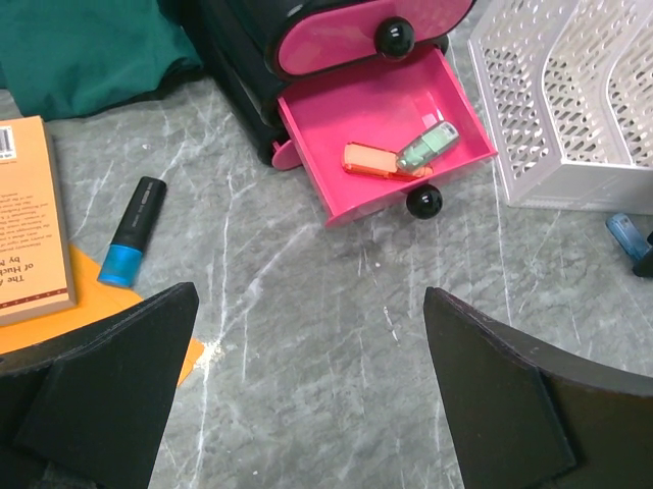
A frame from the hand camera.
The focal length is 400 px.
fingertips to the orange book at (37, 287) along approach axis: 0.086 metres
